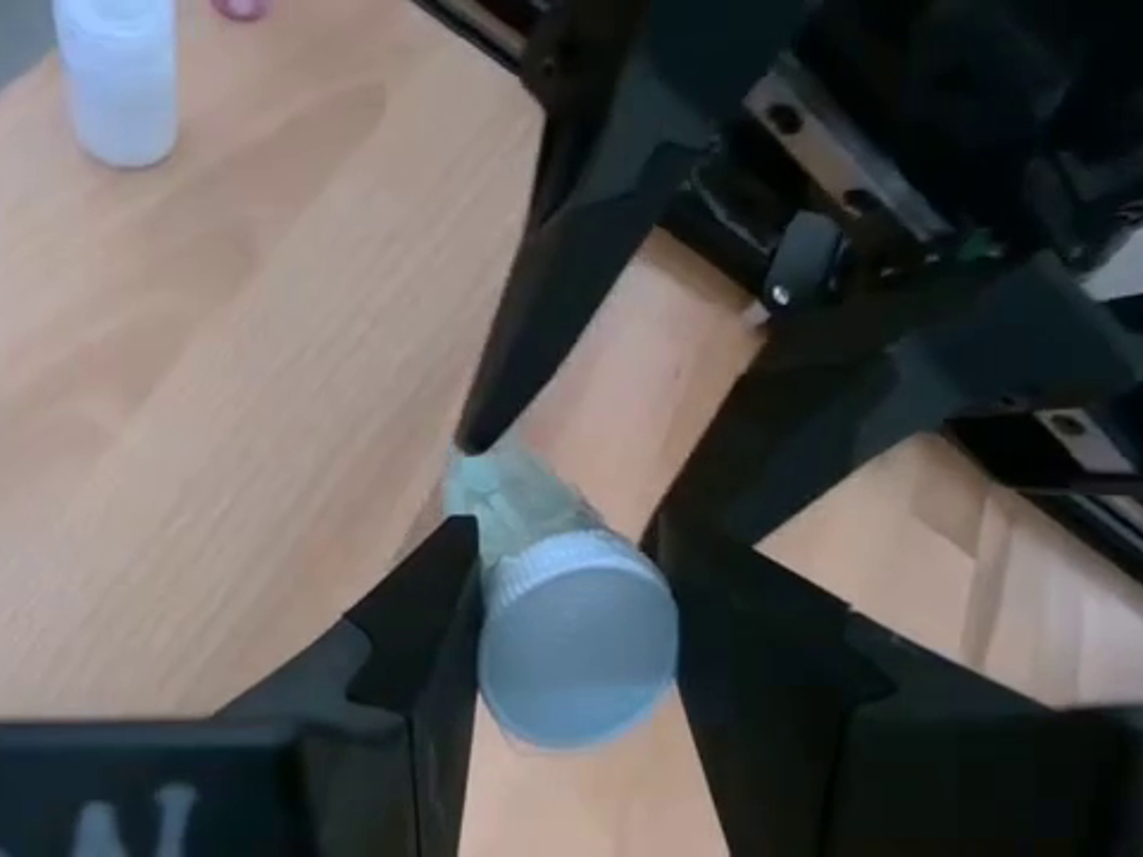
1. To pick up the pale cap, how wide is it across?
1.0in.
